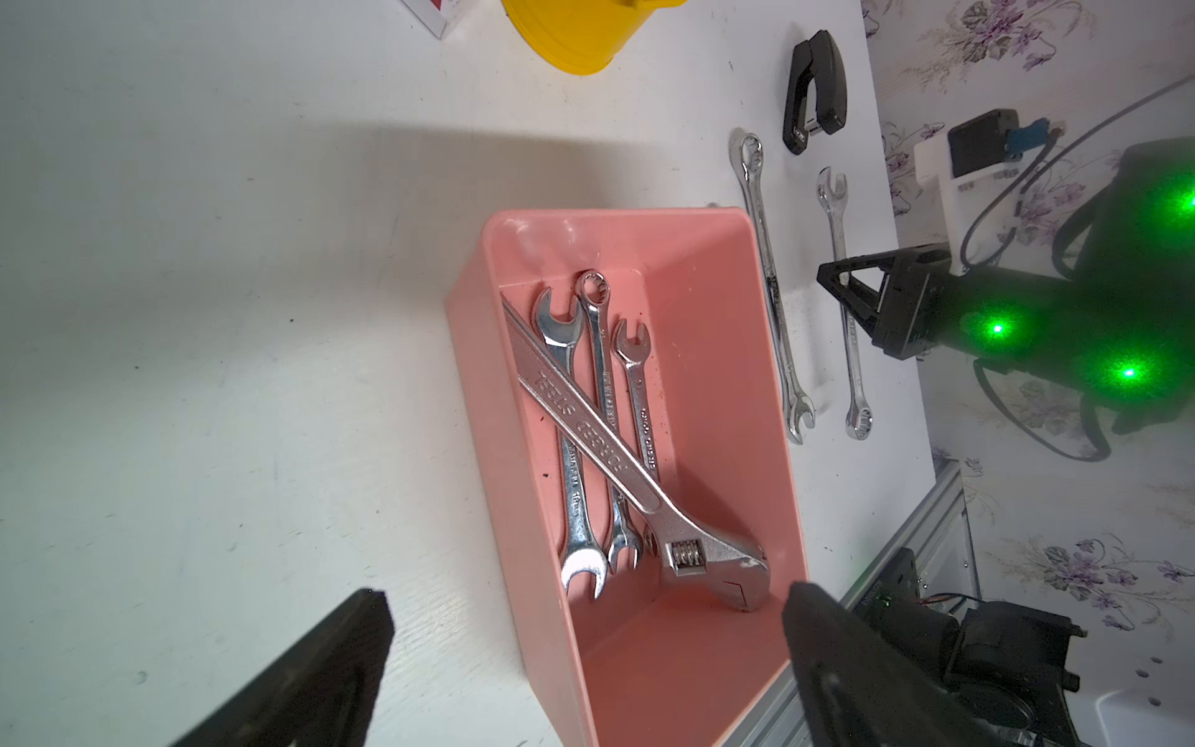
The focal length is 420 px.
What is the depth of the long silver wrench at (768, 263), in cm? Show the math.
Actual span ≈ 25.2 cm
Endpoints: (742, 131), (800, 422)
Apparent span = √((800 - 742)² + (422 - 131)²) = 297 px
Distance = focal length × actual span / apparent span = 420 × 25.2 / 297 = 35.6 cm
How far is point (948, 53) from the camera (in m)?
0.55
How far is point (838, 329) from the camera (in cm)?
45.5
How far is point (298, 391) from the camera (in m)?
0.18
